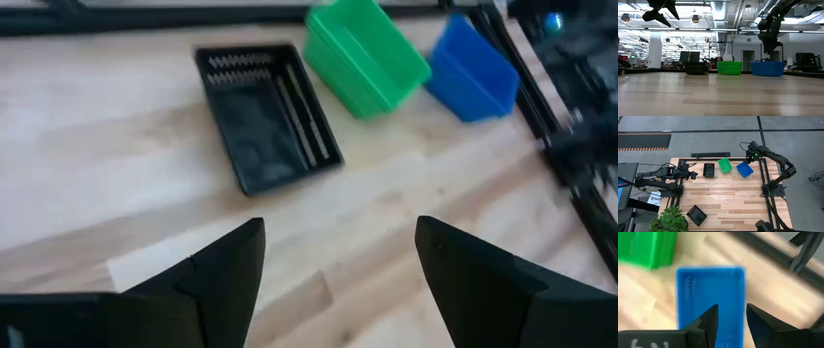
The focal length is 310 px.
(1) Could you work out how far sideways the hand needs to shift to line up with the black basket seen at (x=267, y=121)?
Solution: In the left-right direction, the black basket seen at (x=267, y=121) is displaced from the claw by 6.4 centimeters to the left.
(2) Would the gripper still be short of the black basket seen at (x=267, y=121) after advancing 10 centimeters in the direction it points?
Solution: yes
